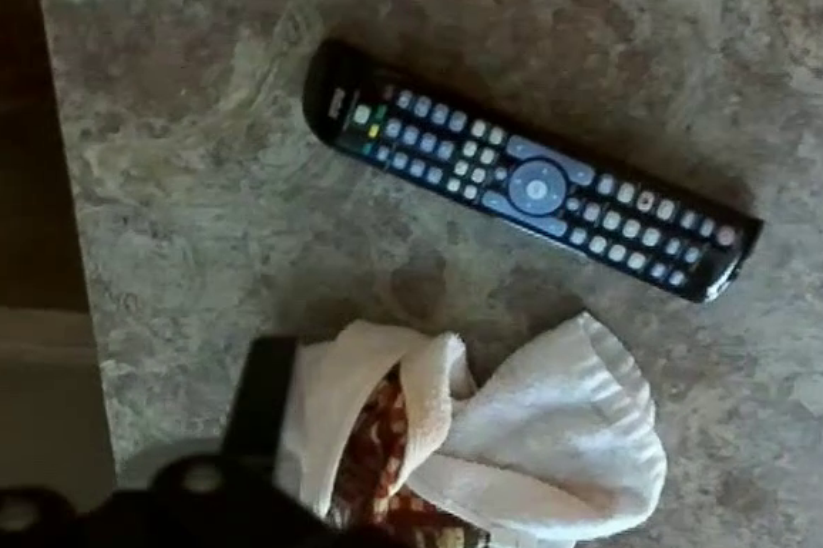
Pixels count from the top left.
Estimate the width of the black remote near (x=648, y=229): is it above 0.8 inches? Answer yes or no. Yes
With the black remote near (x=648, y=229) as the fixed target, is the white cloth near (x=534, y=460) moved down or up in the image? Up
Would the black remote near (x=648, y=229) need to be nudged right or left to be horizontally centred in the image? Left
